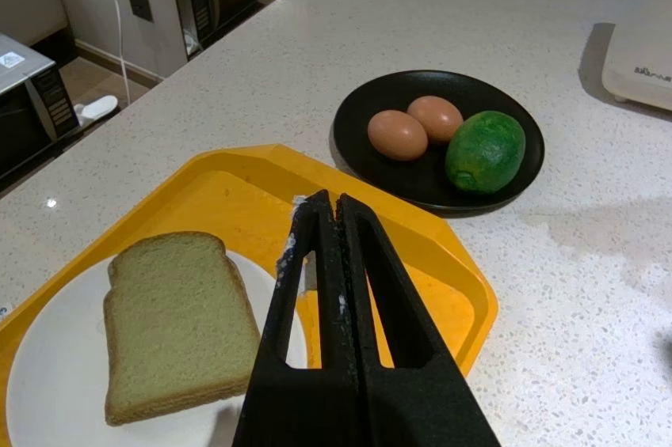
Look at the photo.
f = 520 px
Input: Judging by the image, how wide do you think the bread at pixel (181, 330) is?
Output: Just about 0.104 meters.
